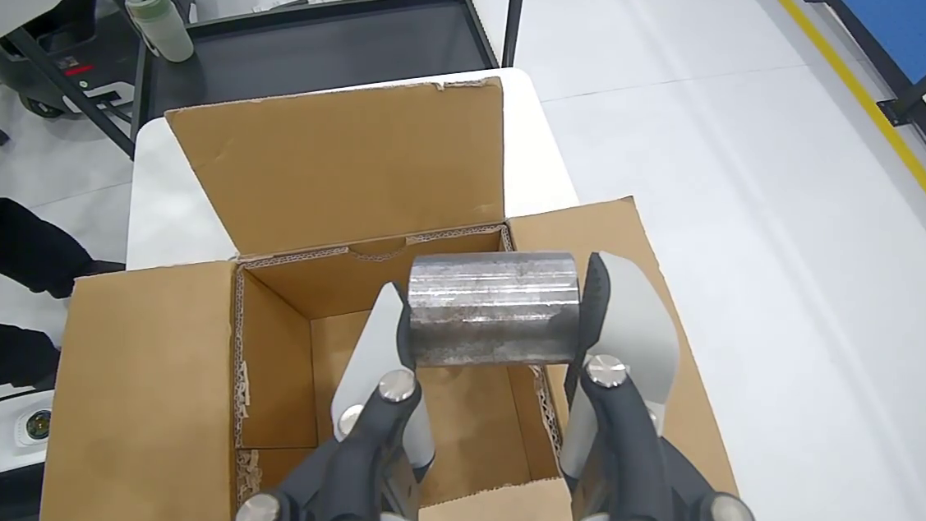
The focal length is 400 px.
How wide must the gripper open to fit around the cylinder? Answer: Around 3.3 centimetres
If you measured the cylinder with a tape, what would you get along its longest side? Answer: Around 4.8 centimetres
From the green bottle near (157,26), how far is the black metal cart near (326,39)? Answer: Around 33.0 centimetres
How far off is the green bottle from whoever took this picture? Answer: Around 75.7 centimetres
